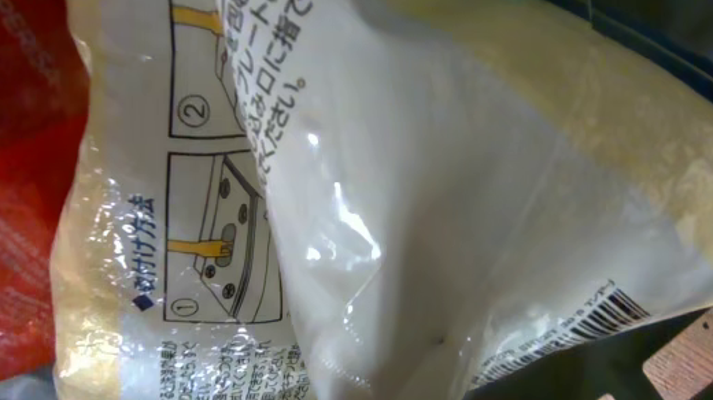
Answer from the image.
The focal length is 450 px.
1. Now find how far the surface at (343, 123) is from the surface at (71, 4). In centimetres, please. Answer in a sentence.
I get 4.4 cm.
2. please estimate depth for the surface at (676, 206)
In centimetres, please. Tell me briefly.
Approximately 7.1 cm.
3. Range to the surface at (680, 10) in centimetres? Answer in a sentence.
It's 8.1 cm away.
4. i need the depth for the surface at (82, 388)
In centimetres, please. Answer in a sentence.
It's roughly 9.6 cm from the lens.
